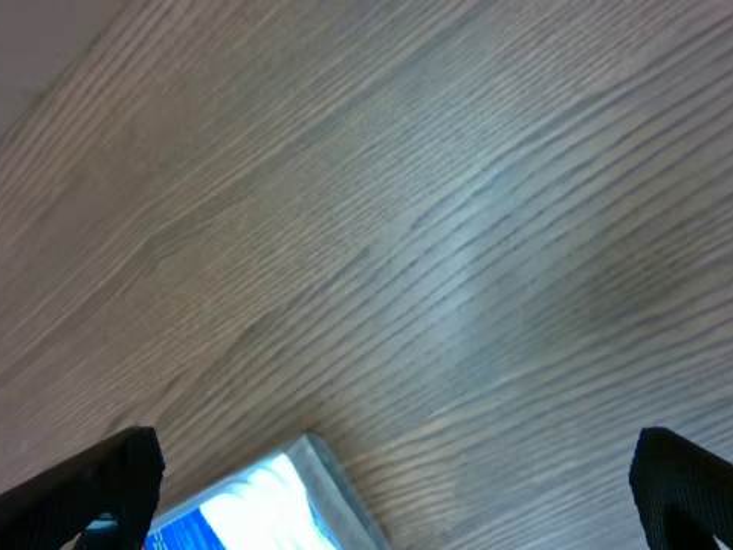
Is pixel (316, 352) nearer to the camera than pixel (651, 387), or the other way round?
Pixel (651, 387).
Tell me if pixel (287, 182) is nearer to the camera than 23 centimetres.
nope
From the camera, how far is pixel (223, 31)?
Close to 35.3 centimetres.
What's the distance from my viewpoint to pixel (361, 405)?
I'd say 35.2 centimetres.
Is pixel (213, 40) nearer than 18 centimetres to the camera or not?
nope
